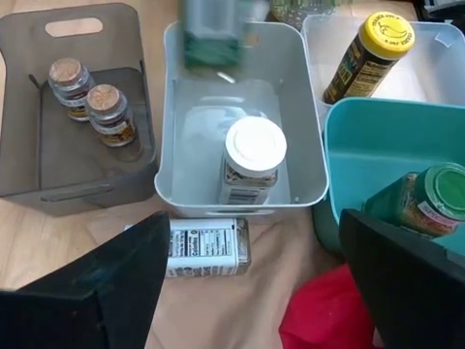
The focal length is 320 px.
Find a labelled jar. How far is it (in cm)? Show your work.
Location: (71, 80)
Edges: (58, 99), (91, 77)
Size in pixels = √((91 - 58)² + (99 - 77)²) = 40 px
Actual size ≈ 4.1 cm
Distance from the camera = focal length · actual size / size in pixels = 320 · 4.1 / 40 = 32.8 cm
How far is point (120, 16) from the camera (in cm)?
32.9
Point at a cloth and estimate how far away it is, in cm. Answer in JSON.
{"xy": [219, 313], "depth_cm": 27.8}
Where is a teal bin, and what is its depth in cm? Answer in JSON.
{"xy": [389, 137], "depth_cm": 33.5}
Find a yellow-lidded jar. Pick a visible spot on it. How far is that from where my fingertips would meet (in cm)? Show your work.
Where the fingertips would meet: pixel (252, 228), depth ≈ 10.9 cm
Yellow-lidded jar: pixel (383, 43), depth ≈ 28.3 cm
Ahead = object depth - fingertip depth = 28.3 - 10.9 = 17.4 cm
Right of the fingertips ≈ 13.6 cm
Down from the fingertips ≈ -13.8 cm
Distance = √(ahead² + right² + down²) = √(17.4² + 13.6² + (-13.8)²) = 26.0 cm
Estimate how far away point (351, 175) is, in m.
0.34
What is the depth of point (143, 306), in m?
0.09
